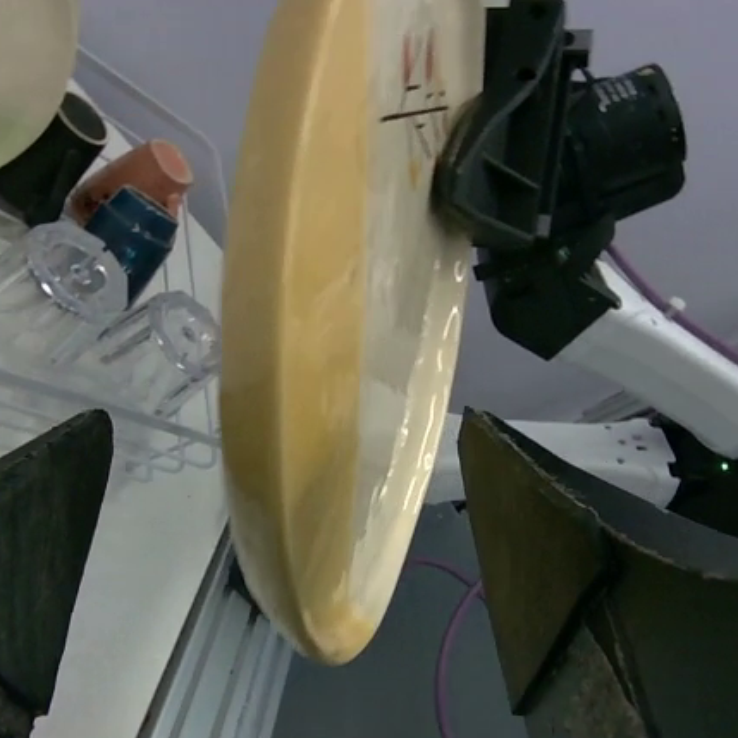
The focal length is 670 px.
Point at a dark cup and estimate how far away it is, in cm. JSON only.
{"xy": [38, 181], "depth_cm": 48.8}
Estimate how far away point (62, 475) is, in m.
0.12
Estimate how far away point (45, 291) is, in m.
0.37
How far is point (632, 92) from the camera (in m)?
0.32
